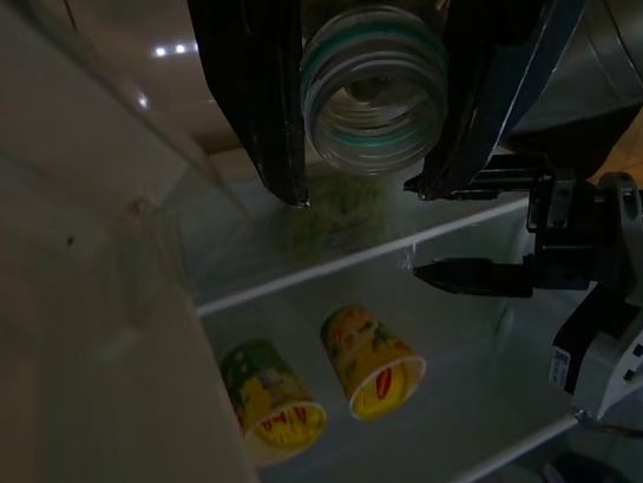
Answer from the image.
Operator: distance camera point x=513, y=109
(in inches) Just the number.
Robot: 3.0
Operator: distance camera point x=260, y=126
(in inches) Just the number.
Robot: 3.2
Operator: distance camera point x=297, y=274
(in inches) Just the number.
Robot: 19.7
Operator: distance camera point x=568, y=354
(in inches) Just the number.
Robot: 8.1
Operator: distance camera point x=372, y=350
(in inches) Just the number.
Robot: 19.8
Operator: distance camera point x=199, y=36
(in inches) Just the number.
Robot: 2.7
